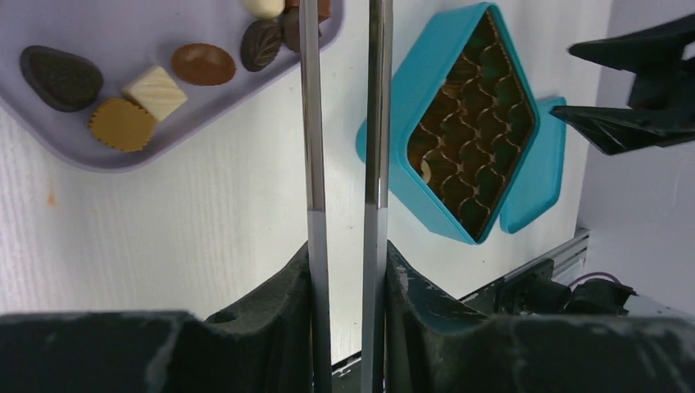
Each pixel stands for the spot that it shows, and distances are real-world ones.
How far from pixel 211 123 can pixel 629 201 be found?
850 millimetres

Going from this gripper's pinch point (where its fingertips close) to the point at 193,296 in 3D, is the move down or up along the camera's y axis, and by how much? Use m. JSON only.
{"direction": "down", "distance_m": 0.053}

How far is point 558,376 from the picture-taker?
0.031m

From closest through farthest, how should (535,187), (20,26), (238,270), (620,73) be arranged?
(20,26), (238,270), (535,187), (620,73)

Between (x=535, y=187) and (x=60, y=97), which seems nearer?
(x=60, y=97)

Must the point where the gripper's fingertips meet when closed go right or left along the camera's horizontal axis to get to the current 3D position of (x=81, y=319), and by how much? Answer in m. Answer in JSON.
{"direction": "left", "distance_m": 0.025}

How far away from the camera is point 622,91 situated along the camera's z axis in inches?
28.96

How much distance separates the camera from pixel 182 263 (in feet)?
0.807

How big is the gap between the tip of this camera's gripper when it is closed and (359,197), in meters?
0.191

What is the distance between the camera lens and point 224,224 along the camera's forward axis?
260 mm

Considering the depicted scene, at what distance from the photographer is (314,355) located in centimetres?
10.3

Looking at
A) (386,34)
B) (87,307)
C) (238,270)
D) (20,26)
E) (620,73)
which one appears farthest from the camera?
(620,73)

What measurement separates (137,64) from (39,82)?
0.048 metres

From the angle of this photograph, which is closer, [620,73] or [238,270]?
[238,270]

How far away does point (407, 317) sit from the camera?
69 mm

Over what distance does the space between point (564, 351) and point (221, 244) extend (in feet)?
0.849

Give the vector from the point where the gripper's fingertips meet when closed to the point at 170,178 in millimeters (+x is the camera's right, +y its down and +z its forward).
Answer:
(-118, -31, 82)

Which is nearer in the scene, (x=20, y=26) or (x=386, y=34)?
(x=386, y=34)

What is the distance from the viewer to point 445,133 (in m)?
0.340

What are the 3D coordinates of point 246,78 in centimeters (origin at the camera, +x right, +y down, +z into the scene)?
(-7.5, -8.4, 24.6)

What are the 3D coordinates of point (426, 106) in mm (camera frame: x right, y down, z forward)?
(60, -76, 291)

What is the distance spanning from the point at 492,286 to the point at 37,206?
0.548m

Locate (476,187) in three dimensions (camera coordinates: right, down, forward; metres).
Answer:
(0.134, -0.012, 0.385)

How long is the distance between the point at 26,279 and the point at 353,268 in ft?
0.795

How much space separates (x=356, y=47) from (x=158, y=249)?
222mm

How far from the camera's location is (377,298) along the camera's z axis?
0.346 ft

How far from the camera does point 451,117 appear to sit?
13.39 inches
